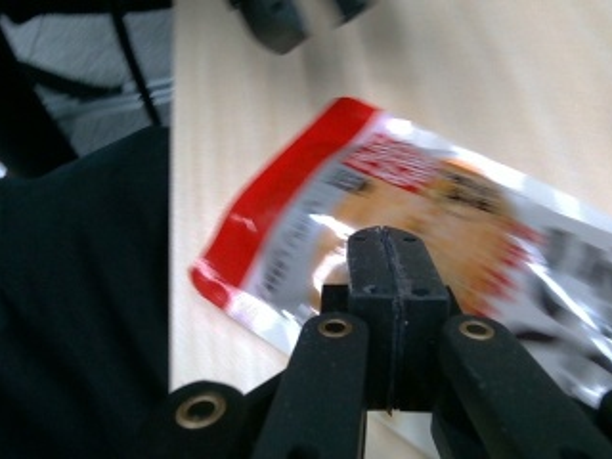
the surface at (220, 188) camera distance = 167 mm
point-to-point distance the surface at (410, 270)–the surface at (234, 280) = 75 mm
the surface at (234, 280) z distance from camera = 141 mm
measured depth of the surface at (96, 44) = 1227 mm
the surface at (524, 144) or the surface at (410, 270) in front = The surface at (410, 270)
range to the surface at (503, 108) = 163 mm
the surface at (190, 138) distance from lens = 182 mm
